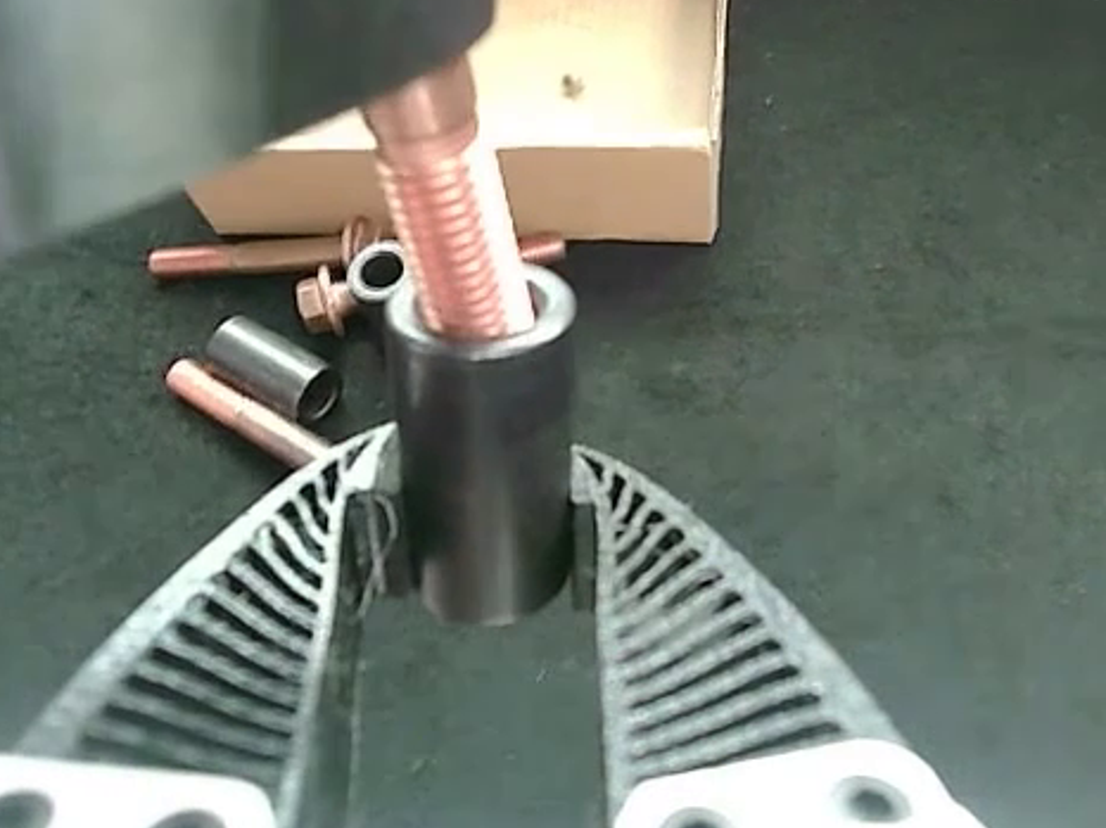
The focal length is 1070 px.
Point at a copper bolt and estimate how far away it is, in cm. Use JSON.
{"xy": [293, 255], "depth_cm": 30.9}
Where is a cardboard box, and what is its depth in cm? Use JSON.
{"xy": [599, 65], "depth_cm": 35.0}
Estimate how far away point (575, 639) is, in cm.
24.4
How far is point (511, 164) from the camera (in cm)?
28.1
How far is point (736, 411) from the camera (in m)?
0.271
